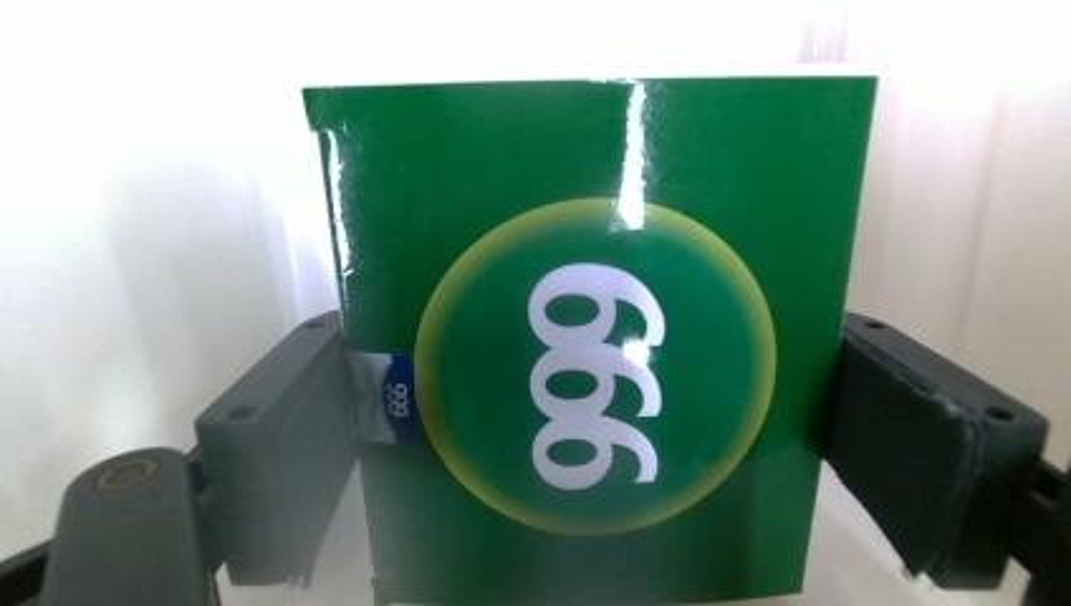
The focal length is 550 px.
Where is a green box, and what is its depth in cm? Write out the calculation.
Location: (592, 231)
Endpoints: (346, 346), (836, 337)
Apparent span = √((836 - 346)² + (346 - 337)²) = 490 px
True span ≈ 7.2 cm
Depth = focal length × true span / apparent span = 550 × 7.2 / 490 = 8.1 cm
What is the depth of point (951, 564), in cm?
6.5
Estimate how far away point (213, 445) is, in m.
0.064
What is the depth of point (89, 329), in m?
0.171
